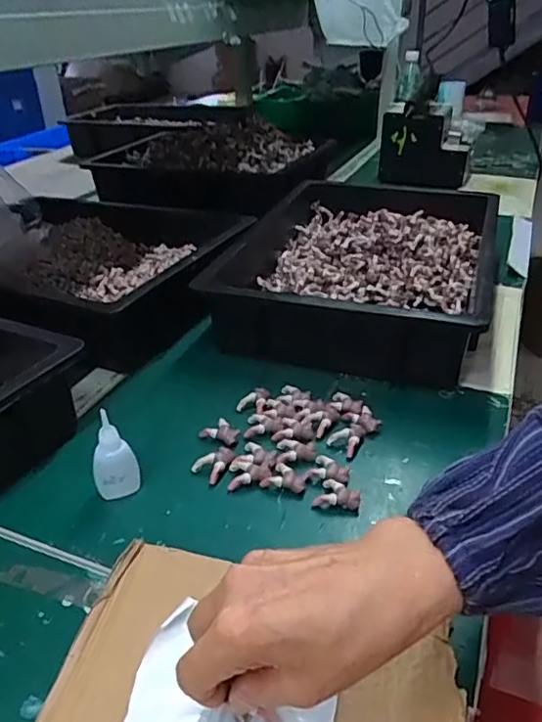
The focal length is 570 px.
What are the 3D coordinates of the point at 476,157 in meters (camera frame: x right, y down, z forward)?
(0.498, -0.491, 1.375)

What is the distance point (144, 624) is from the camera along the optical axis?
36.4 cm

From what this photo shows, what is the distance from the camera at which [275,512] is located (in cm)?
46.3

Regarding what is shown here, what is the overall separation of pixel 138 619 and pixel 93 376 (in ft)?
1.047

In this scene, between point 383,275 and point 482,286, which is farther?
point 383,275

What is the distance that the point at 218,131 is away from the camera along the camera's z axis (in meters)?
1.093

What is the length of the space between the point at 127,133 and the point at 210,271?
0.954 meters

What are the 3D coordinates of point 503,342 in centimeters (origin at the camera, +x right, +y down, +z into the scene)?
(28.5, -2.2, 69.7)

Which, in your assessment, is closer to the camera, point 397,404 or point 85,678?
point 85,678

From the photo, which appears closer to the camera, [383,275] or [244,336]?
[244,336]

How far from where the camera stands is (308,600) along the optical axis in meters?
0.268

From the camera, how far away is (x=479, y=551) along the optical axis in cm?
27.3

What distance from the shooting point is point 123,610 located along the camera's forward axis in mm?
369

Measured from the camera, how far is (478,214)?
89.0 centimetres

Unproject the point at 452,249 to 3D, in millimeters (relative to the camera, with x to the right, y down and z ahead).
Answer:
(246, -150, 771)

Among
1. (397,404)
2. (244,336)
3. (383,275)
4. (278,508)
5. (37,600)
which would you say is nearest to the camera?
(37,600)

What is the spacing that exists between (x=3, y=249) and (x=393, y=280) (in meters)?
0.505

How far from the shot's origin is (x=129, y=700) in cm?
32.8

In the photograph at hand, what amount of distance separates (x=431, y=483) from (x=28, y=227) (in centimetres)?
75.6

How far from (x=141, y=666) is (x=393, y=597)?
0.173 metres

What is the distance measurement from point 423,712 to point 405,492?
0.182 metres

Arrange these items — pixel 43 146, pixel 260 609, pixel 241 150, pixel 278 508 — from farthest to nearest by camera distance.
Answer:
pixel 43 146, pixel 241 150, pixel 278 508, pixel 260 609

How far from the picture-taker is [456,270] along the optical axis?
2.468ft
